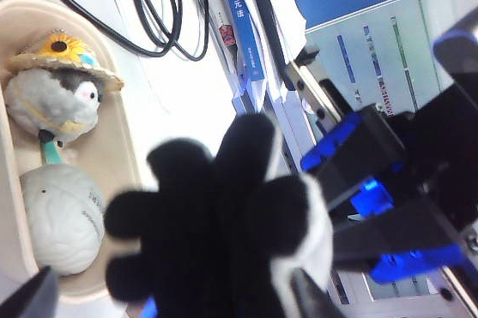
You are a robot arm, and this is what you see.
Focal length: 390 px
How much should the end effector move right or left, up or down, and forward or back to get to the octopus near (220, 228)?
Right by 12 mm, then up by 3 mm, then forward by 12 mm

